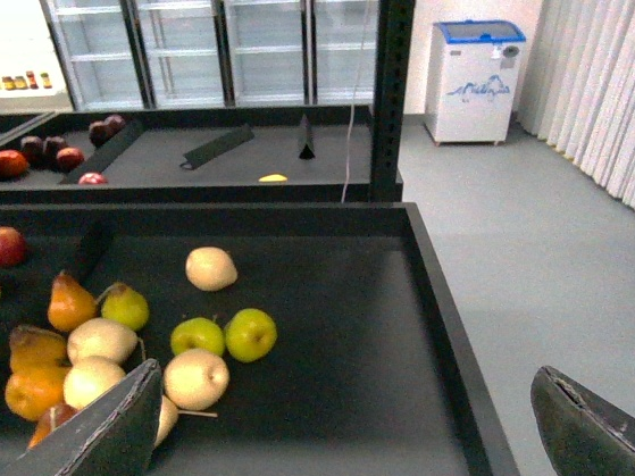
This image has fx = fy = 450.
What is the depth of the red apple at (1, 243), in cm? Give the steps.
True size ~ 8.4 cm
Edge pixels: (1, 226), (1, 267)
Size in pixels = 267 - 226 = 41 px
Distance from the camera = focal length * true size / size in pixels = 450 * 8.4 / 41 = 92.2 cm
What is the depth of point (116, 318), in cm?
70.4
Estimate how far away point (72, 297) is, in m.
0.71
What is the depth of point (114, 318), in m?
0.70
